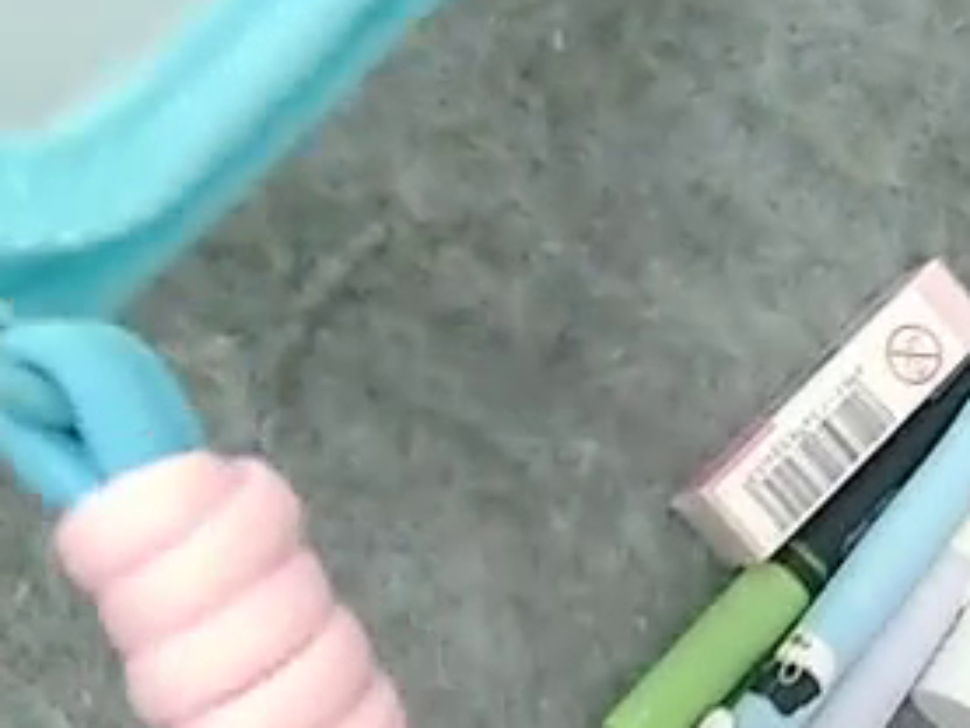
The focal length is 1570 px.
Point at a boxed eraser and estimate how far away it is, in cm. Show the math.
Location: (779, 470)
Edges: (707, 542), (964, 285)
Size in pixels = √((964 - 707)² + (542 - 285)²) = 363 px
Actual size ≈ 6.5 cm
Distance = focal length · actual size / size in pixels = 1570 · 6.5 / 363 = 28.1 cm
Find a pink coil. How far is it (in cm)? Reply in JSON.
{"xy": [267, 698], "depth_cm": 10.8}
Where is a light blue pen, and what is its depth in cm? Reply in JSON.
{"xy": [873, 579], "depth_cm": 25.9}
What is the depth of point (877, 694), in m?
0.259
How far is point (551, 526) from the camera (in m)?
0.261
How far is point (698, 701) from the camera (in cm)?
25.3
